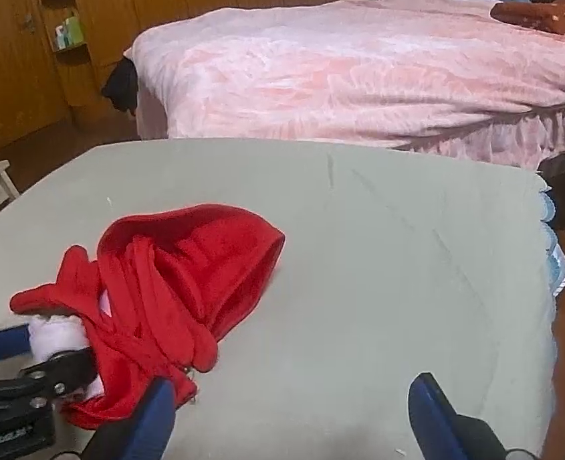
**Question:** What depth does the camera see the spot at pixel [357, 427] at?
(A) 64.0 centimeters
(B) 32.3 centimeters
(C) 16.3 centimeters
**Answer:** C

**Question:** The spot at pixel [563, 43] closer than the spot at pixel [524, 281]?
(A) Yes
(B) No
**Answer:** B

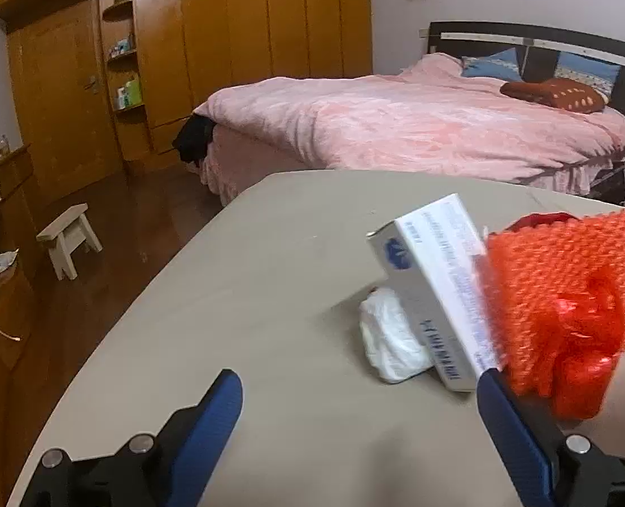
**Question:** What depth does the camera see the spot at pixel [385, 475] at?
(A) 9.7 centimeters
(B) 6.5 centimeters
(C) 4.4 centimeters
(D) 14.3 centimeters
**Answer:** D

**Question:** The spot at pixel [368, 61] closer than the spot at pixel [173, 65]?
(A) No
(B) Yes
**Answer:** A

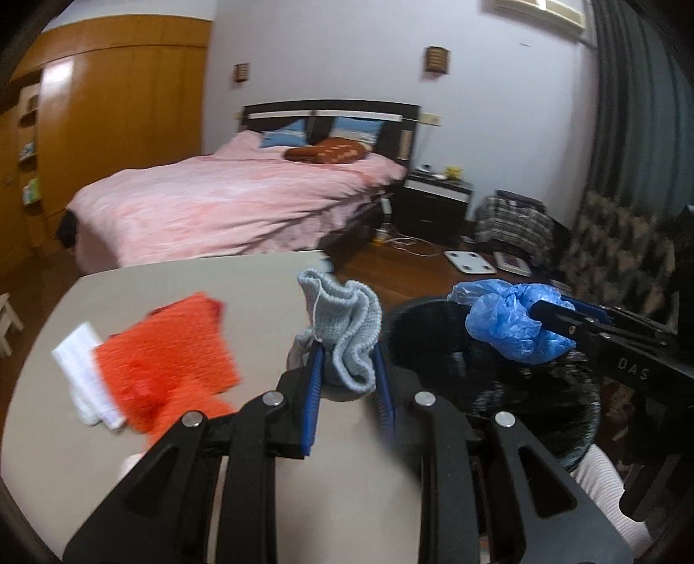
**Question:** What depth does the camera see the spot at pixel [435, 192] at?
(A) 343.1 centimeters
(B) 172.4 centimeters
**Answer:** B

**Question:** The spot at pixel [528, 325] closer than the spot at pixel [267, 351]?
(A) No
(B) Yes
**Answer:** B

